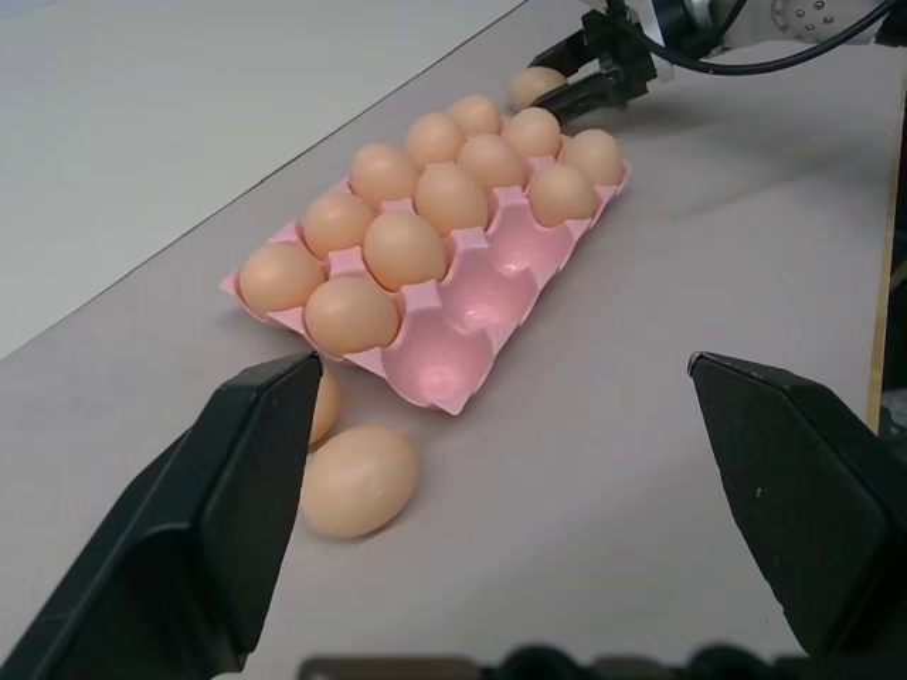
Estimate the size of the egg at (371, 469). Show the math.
Physical size ~ 4.9 cm
Edges: (308, 523), (407, 439)
Apparent size = sqrt((407 - 308)**2 + (523 - 439)**2) = 130 px
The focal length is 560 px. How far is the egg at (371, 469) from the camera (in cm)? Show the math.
Depth = focal length * physical size / apparent size = 560 * 4.9 / 130 = 21.1 cm
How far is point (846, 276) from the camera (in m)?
0.32
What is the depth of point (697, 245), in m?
0.34
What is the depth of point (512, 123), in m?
0.35
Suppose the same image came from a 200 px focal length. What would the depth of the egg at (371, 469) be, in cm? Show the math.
Depth = focal length * physical size / apparent size = 200 * 4.9 / 130 = 7.5 cm
